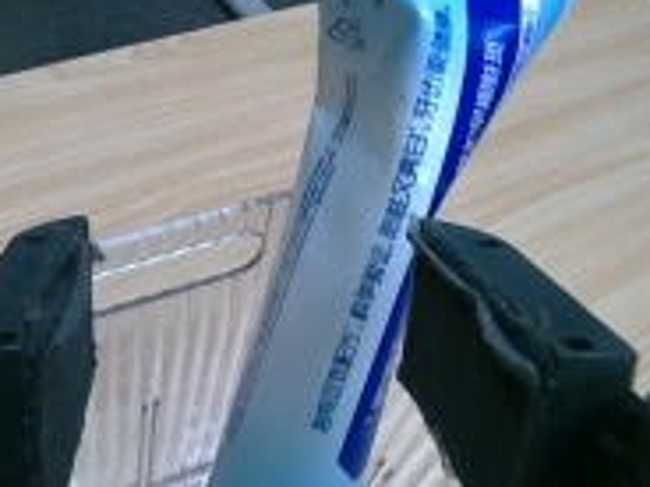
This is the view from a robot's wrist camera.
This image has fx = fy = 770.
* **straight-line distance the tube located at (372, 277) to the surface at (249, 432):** 4.5 centimetres
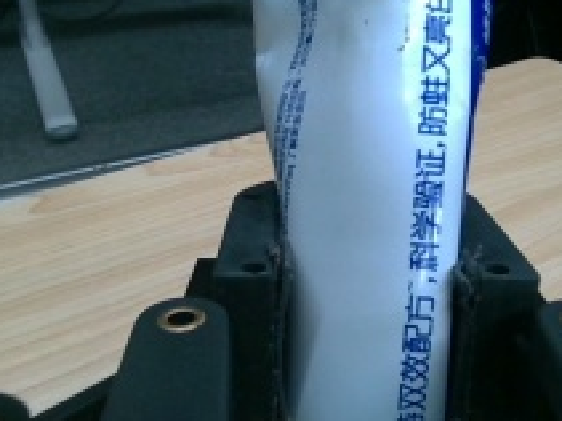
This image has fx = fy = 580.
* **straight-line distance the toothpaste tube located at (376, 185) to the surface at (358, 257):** 1.0 centimetres
